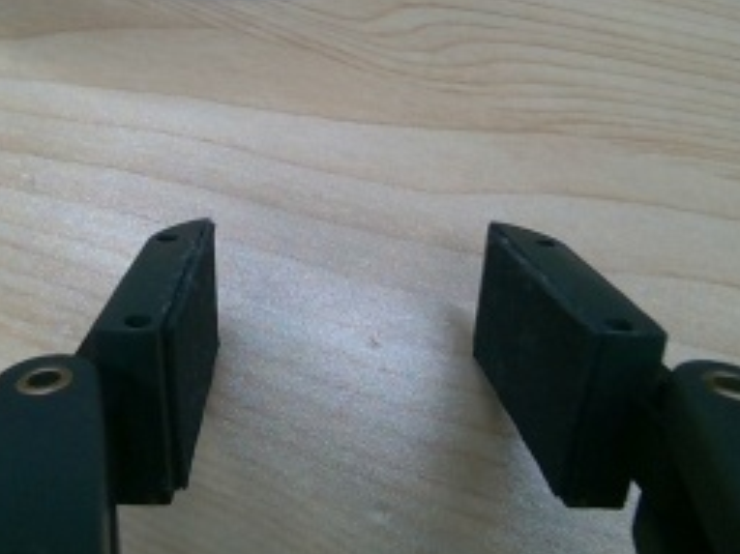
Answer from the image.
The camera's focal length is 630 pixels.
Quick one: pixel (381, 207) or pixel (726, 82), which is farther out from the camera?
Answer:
Of the two, pixel (726, 82) and pixel (381, 207), the farther is pixel (726, 82).
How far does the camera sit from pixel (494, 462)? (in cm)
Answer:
The camera sees pixel (494, 462) at a depth of 10.5 cm.
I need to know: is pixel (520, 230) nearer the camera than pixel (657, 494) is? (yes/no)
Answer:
No.
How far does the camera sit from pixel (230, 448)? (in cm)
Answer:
The camera is separated from pixel (230, 448) by 10.1 cm.
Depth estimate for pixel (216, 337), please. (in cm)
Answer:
The range from the camera to pixel (216, 337) is 10.7 cm.
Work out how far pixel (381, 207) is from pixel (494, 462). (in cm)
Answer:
The estimated distance from pixel (494, 462) to pixel (381, 207) is 5.1 cm.
